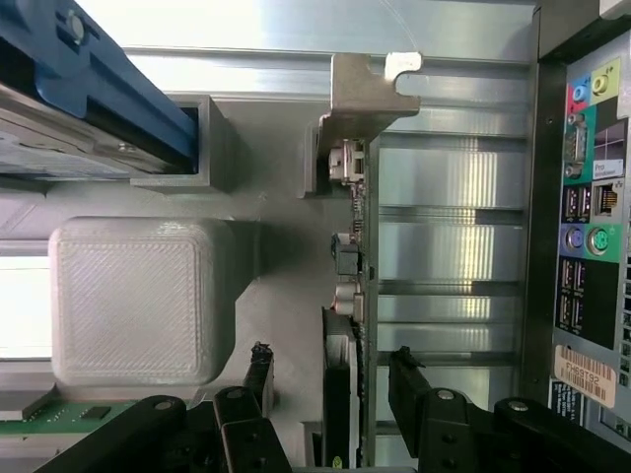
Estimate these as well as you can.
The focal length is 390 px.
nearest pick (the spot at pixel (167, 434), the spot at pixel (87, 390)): The spot at pixel (167, 434).
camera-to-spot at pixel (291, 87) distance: 206mm.
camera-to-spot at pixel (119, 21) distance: 201mm.
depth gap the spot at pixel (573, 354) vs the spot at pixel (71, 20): 110mm.
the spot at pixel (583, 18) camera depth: 164mm.
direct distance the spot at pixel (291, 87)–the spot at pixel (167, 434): 173mm.
